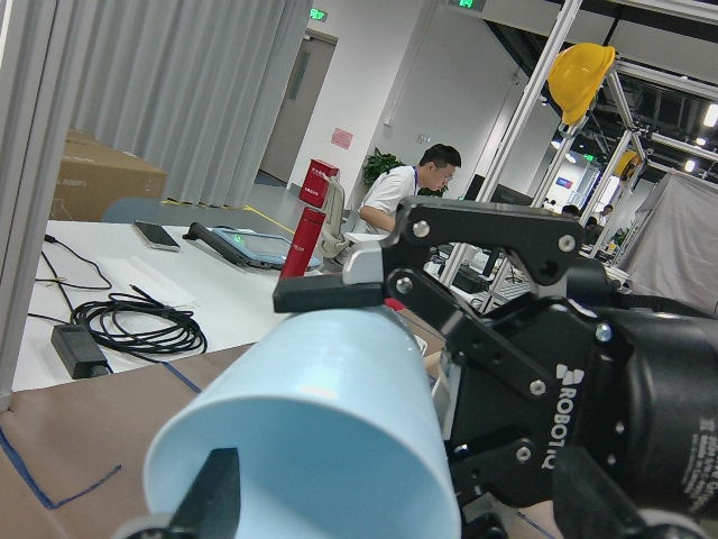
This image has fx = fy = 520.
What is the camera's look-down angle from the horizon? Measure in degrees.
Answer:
14
